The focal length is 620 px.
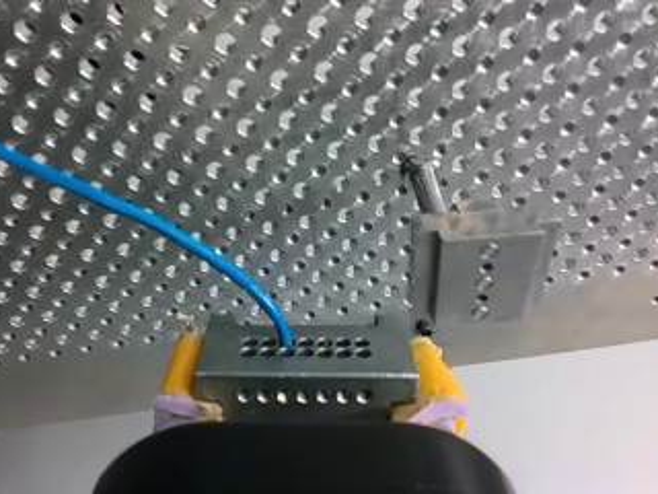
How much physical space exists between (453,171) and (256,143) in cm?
10.0

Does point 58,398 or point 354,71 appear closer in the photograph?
point 354,71

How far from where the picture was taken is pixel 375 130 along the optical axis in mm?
298

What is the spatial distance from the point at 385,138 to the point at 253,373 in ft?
0.682

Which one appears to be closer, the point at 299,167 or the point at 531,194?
the point at 299,167

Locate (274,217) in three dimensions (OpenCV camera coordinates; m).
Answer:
(-0.029, -0.016, 0.325)

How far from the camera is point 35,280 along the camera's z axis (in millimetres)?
340

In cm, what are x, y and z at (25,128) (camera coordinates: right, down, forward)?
(-14.1, -5.5, 28.5)

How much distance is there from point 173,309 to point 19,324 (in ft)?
0.303

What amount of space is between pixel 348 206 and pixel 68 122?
142mm

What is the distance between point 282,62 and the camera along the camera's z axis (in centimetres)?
27.4

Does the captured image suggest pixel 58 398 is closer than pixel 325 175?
No

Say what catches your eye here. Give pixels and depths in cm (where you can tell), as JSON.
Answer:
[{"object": "holder", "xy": [482, 270], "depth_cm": 20.4}, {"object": "blue cable", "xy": [68, 184]}, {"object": "connector", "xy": [303, 381], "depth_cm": 11.3}]

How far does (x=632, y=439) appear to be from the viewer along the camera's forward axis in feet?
2.761

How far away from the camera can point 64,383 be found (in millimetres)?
397

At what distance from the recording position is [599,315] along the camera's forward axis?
390 millimetres

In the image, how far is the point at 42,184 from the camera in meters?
0.302

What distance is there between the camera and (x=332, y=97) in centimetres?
28.6
